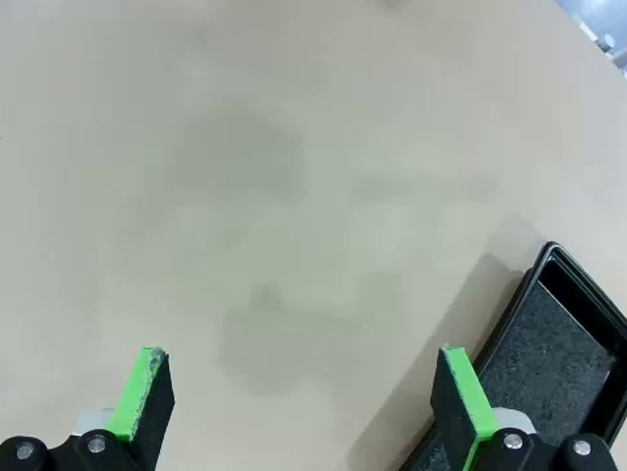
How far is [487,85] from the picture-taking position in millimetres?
296

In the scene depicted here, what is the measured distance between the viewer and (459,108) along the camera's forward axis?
28.8 cm

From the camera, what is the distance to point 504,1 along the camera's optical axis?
31.1 centimetres

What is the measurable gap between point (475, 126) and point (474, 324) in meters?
0.125

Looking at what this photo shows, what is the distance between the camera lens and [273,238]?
0.254m

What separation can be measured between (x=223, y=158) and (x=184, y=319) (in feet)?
0.294

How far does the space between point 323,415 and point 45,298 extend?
0.539ft

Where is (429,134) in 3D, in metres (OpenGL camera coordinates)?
(0.072, 0.062, -0.281)

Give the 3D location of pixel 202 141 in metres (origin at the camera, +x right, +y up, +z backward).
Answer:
(-0.061, 0.052, -0.252)

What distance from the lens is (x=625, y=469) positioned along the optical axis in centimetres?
28.8

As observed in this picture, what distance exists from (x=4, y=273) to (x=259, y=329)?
14.5cm

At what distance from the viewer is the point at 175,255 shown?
242 mm

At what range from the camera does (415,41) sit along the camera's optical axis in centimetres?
28.8

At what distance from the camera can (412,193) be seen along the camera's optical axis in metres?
0.274

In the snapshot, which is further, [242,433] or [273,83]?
[273,83]

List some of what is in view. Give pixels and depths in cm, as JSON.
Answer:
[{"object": "dark foam-looking liner", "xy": [552, 353], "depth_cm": 27.0}]

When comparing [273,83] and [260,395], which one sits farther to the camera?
[273,83]
